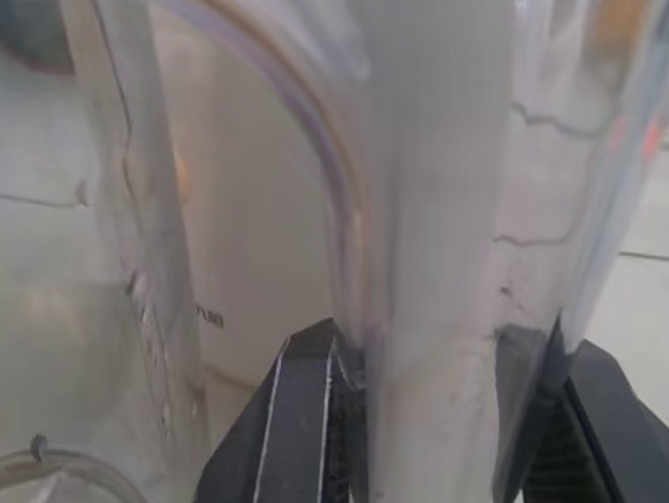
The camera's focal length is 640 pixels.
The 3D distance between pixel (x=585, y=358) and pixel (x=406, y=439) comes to 2.3 centimeters.
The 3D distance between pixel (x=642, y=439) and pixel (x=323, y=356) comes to 3.5 centimeters.
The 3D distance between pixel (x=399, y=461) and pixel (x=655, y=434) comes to 2.7 centimeters.
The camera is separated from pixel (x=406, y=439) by 7.1 centimeters.
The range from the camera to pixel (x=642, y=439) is 6.5 centimeters.
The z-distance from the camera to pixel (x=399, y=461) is 7.3 centimeters.
